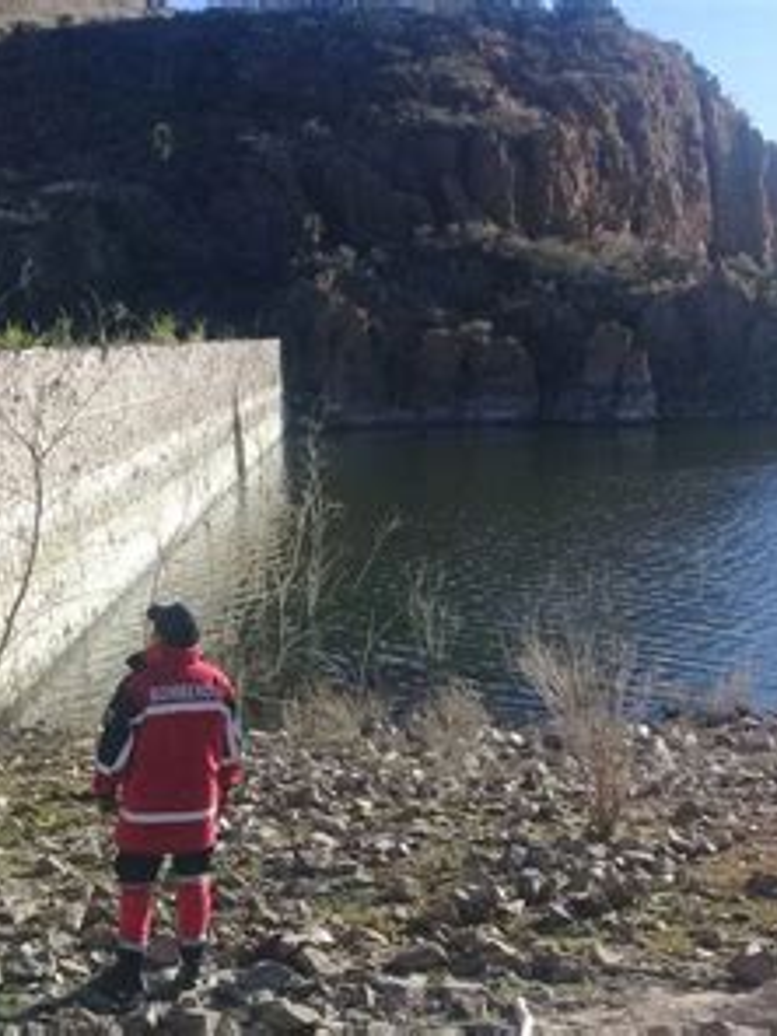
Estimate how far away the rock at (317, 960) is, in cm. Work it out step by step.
Edges: (295, 944), (339, 975)
True span ≈ 23.8 cm
Span in pixels = √((339 - 295)² + (975 - 944)²) = 54 px
Focal length ≈ 1670 px
Distance = focal length · true span / span in pixels = 1670 · 23.8 / 54 = 736.0 cm
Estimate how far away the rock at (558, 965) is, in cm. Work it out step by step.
Edges: (528, 956), (588, 975)
True span ≈ 27.5 cm
Span in pixels = √((588 - 528)² + (975 - 956)²) = 63 px
Distance = focal length · true span / span in pixels = 1670 · 27.5 / 63 = 729.0 cm
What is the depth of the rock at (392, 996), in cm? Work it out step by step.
Edges: (367, 988), (424, 994)
True span ≈ 23.5 cm
Span in pixels = √((424 - 367)² + (994 - 988)²) = 57 px
Distance = focal length · true span / span in pixels = 1670 · 23.5 / 57 = 688.5 cm
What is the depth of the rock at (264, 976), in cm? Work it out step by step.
Edges: (237, 972), (300, 979)
True span ≈ 27.3 cm
Span in pixels = √((300 - 237)² + (979 - 972)²) = 63 px
Distance = focal length · true span / span in pixels = 1670 · 27.3 / 63 = 723.7 cm
